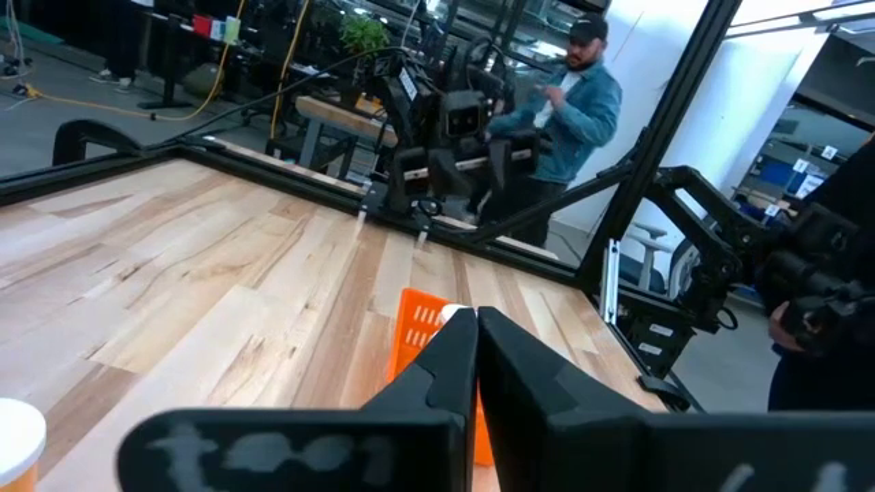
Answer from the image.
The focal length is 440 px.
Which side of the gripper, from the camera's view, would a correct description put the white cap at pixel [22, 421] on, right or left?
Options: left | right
left
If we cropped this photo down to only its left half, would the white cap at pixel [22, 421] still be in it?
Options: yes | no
yes
